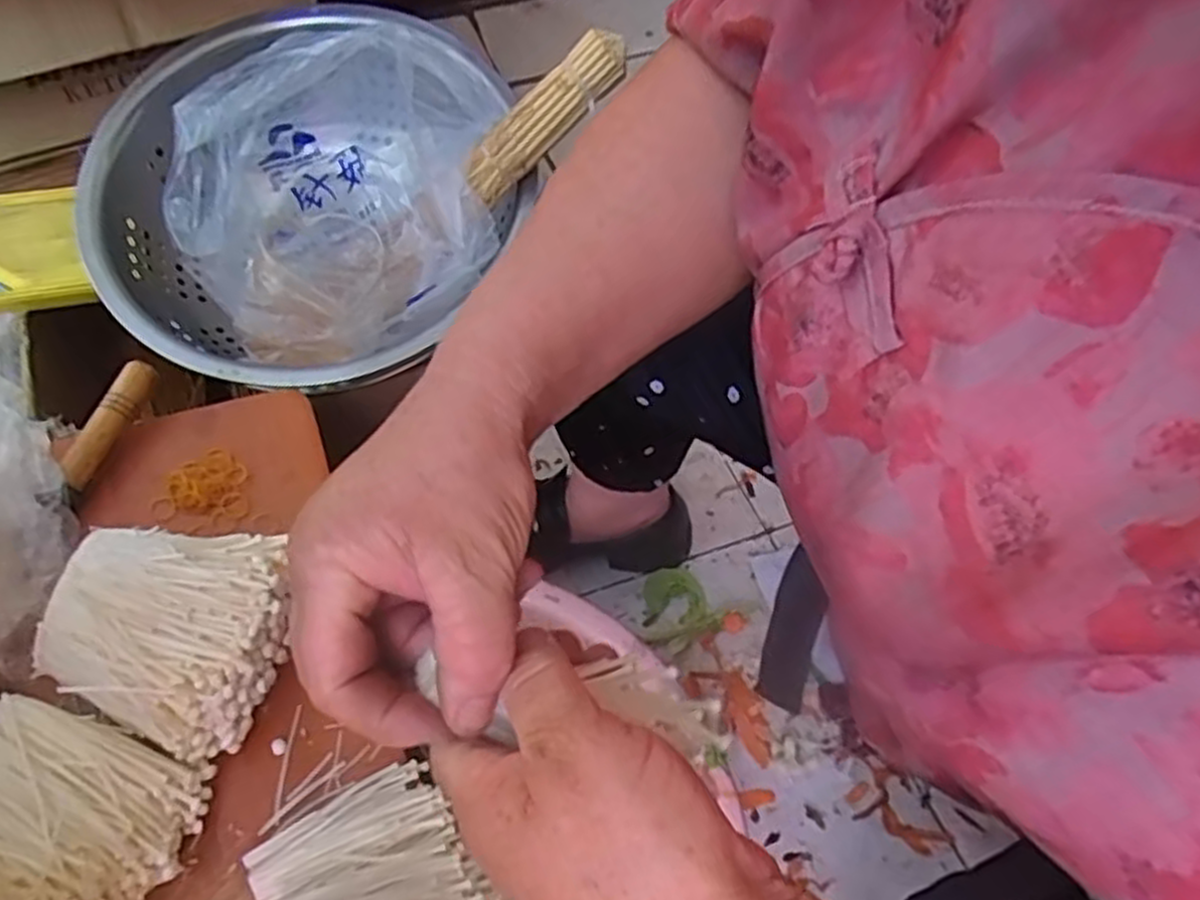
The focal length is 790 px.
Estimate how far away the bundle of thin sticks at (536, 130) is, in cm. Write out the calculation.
Endpoints: (471, 189), (623, 37)
Real size ≈ 16.1 cm
Size in pixels = √((623 - 471)² + (189 - 37)²) = 215 px
Distance from the camera = focal length · real size / size in pixels = 790 · 16.1 / 215 = 59.2 cm
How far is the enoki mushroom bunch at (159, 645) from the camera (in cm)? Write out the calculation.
Endpoints: (33, 645), (286, 645)
Real size ≈ 13.5 cm
Size in pixels = 286 - 33 = 253 px
Distance from the camera = focal length · real size / size in pixels = 790 · 13.5 / 253 = 42.2 cm
